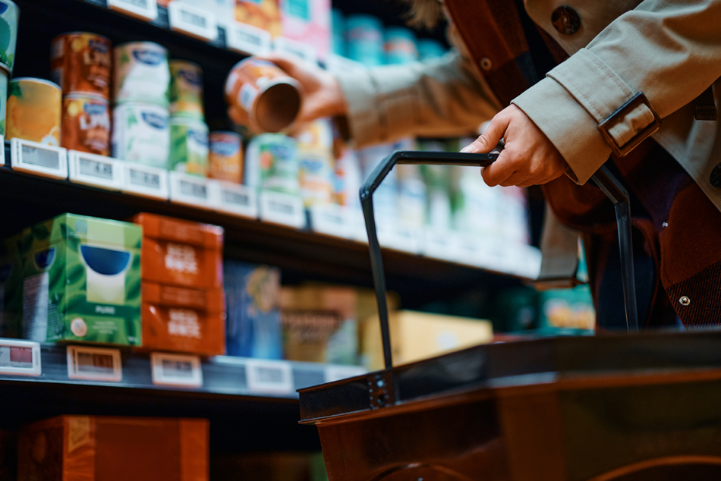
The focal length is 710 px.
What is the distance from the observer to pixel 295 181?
68.8 inches

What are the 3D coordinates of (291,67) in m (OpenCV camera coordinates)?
(-0.16, -0.41, 1.67)

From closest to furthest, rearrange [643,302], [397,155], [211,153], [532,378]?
[532,378] < [397,155] < [643,302] < [211,153]

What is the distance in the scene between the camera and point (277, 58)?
1.66m

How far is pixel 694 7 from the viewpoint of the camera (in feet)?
3.21

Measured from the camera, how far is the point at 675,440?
67 centimetres

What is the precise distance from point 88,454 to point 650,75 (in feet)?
3.53

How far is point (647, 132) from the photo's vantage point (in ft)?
3.22

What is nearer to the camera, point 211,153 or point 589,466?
point 589,466

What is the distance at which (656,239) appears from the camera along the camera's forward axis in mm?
1160

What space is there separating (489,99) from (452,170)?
0.58m

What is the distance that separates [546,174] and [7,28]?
0.99m

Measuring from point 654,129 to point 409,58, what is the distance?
4.25ft

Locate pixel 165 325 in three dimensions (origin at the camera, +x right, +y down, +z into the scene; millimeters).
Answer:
(-386, 167, 1394)

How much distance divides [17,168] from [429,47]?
1.50 m

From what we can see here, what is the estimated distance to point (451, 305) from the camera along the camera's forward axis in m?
2.47

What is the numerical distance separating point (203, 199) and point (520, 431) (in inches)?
41.3

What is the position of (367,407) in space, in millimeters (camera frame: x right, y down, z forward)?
(8, 185, 786)

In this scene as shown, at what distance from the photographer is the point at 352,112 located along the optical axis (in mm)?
1670

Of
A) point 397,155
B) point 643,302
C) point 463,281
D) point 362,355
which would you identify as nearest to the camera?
point 397,155

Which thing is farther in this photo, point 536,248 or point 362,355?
point 536,248

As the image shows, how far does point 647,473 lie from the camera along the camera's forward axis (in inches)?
26.4
